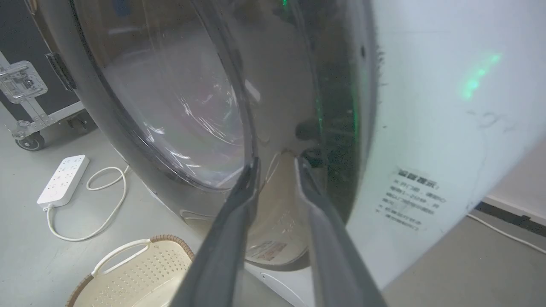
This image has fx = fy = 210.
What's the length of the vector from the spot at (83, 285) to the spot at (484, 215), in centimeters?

106 cm

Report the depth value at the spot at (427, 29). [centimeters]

8 cm

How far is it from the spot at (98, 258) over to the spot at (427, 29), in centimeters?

80 cm

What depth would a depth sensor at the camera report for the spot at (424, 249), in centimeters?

15 cm

